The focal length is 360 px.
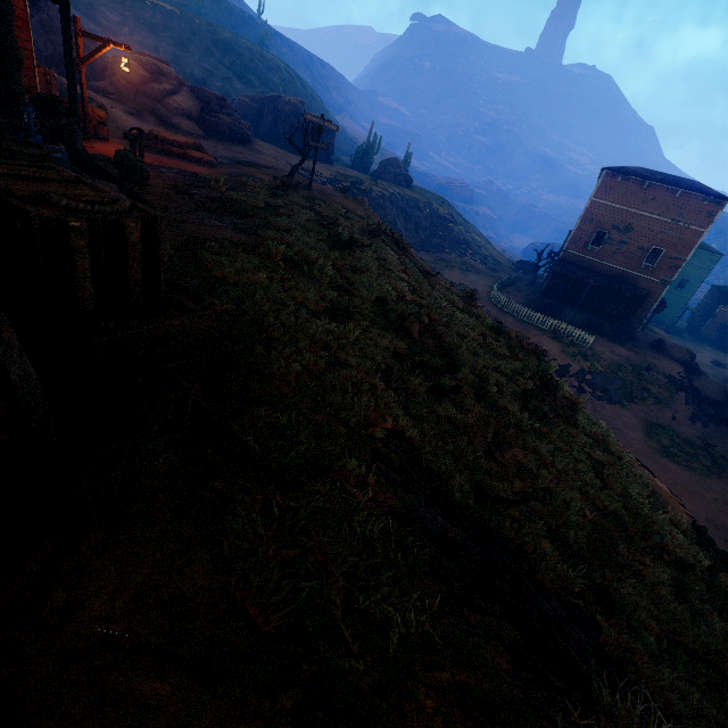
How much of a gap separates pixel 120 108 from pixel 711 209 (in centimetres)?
3950

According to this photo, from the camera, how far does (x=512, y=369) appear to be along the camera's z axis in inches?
364

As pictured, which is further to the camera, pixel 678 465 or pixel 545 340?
pixel 545 340

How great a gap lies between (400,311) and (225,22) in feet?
286

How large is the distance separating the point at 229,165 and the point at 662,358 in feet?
108

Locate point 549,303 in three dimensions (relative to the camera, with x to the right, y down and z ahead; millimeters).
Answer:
(15631, -5115, 30594)

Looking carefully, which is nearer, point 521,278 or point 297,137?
point 297,137

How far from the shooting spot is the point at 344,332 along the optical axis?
5.12 m

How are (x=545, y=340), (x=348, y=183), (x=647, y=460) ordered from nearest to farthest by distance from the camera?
(x=647, y=460), (x=545, y=340), (x=348, y=183)

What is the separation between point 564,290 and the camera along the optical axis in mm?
31203

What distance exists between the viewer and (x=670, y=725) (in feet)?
4.50

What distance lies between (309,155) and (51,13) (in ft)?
66.8

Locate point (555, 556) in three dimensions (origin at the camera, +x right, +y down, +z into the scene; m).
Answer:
(2.19, 2.20, 4.15)

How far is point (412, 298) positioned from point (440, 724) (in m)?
9.31

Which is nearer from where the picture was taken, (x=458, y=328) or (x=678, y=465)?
(x=458, y=328)

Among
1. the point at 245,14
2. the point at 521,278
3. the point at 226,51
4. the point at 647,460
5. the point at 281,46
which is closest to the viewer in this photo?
the point at 647,460

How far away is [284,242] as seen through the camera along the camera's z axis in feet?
27.9

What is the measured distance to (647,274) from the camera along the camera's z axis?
28.2 m

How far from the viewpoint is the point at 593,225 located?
2888 cm

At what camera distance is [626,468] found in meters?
8.26

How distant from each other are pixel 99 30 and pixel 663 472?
71.8 m

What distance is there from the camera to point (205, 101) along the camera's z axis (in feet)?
87.3

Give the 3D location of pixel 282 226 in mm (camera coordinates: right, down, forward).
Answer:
(-2170, -3657, 9711)
